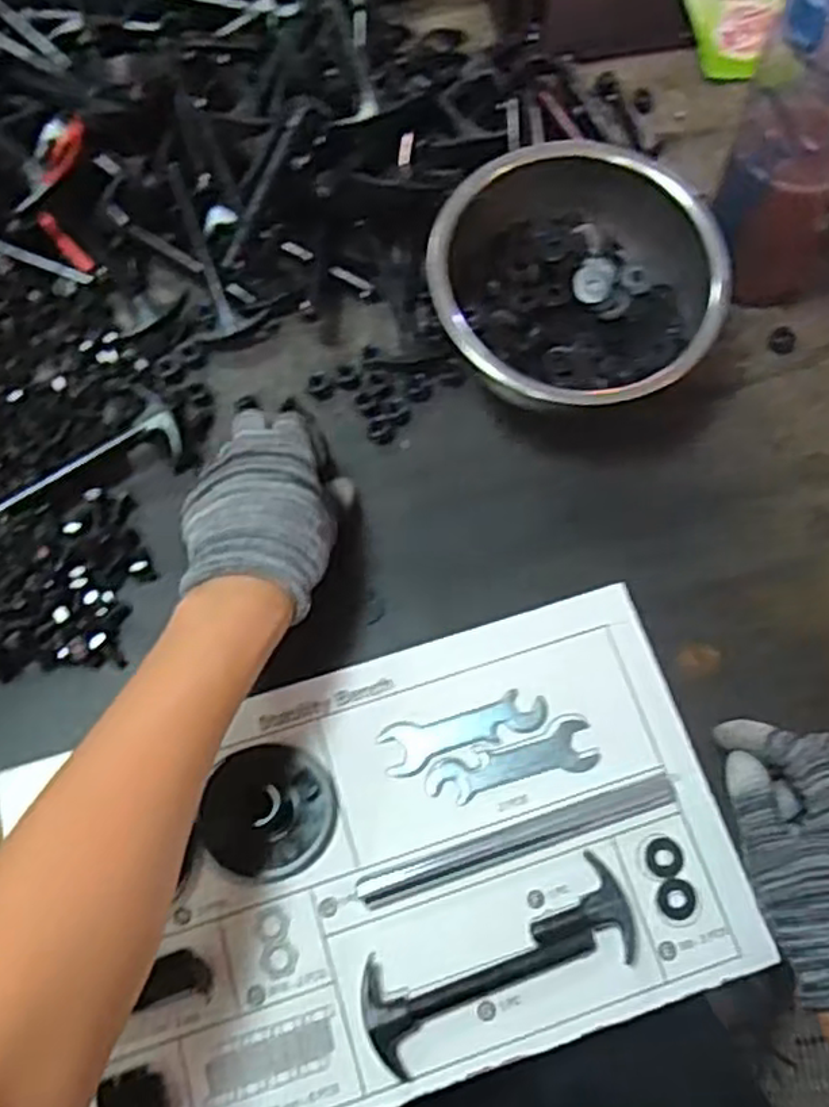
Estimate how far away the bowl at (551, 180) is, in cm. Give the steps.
Edges: (423, 271), (730, 271)
Real size ≈ 19.1 cm
Size in the image = 730 - 423 = 307 px
Focal length ≈ 840 px
Depth = focal length · real size / size in the image = 840 · 19.1 / 307 = 52.3 cm
